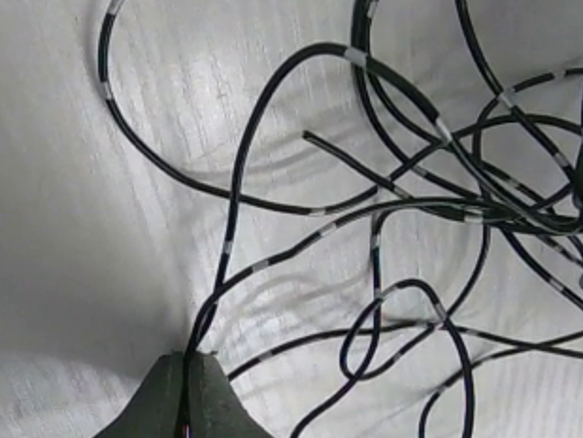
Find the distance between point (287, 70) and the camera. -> 12.7 centimeters.
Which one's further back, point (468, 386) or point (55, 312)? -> Point (468, 386).
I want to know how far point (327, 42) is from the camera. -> 12.7 centimeters.
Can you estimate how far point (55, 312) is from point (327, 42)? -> 6.6 centimeters.
